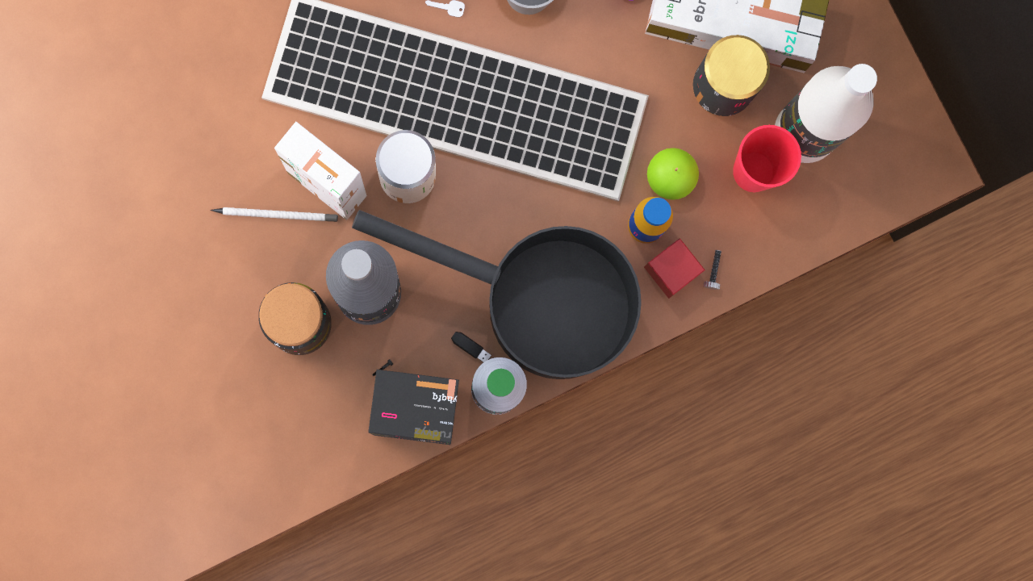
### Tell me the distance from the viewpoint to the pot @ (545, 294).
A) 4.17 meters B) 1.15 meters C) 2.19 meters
C) 2.19 meters

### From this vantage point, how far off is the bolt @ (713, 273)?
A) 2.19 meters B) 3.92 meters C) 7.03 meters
A) 2.19 meters

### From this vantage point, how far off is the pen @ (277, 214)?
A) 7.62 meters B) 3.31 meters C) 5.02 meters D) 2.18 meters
D) 2.18 meters

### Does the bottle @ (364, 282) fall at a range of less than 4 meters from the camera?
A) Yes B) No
A) Yes

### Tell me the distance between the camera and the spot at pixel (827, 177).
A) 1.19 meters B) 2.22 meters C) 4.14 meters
B) 2.22 meters

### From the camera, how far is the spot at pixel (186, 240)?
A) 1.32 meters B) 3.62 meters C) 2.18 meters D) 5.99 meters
C) 2.18 meters

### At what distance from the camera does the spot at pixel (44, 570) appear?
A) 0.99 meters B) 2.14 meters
B) 2.14 meters

